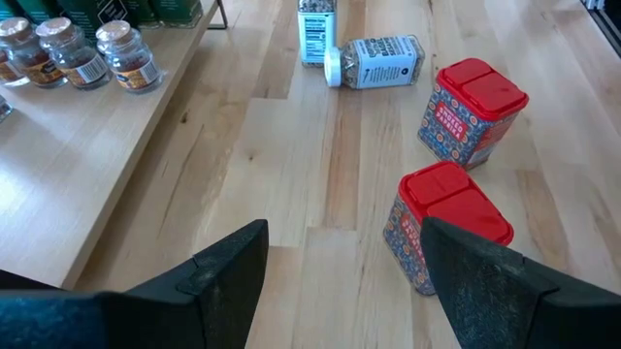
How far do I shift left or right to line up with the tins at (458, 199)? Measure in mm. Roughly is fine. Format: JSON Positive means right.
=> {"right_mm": 82}
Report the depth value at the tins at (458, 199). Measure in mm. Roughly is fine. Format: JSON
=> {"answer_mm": 199}
